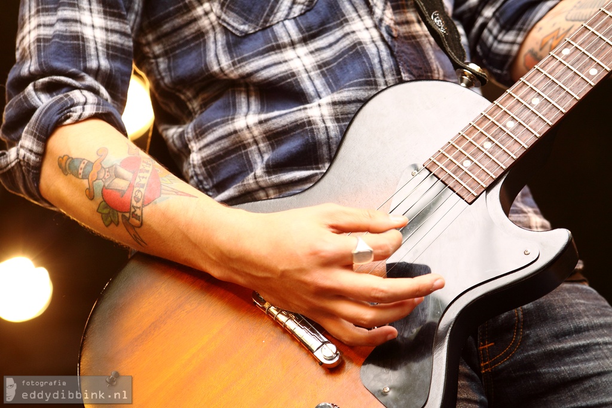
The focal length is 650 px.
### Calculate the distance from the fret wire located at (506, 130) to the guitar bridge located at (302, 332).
276 millimetres

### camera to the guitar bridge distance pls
587 millimetres

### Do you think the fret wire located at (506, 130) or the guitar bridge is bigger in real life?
The guitar bridge

